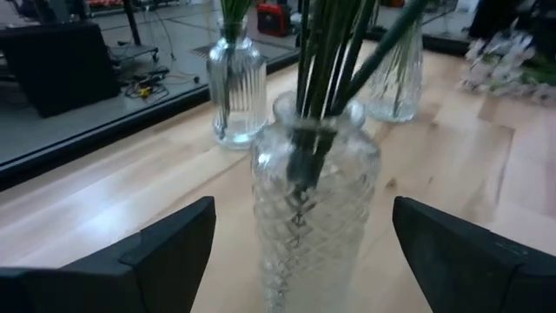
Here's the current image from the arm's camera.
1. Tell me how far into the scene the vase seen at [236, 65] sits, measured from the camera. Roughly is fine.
28 cm
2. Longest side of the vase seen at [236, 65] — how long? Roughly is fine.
13 cm
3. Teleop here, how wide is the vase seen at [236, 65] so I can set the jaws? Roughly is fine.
6 cm
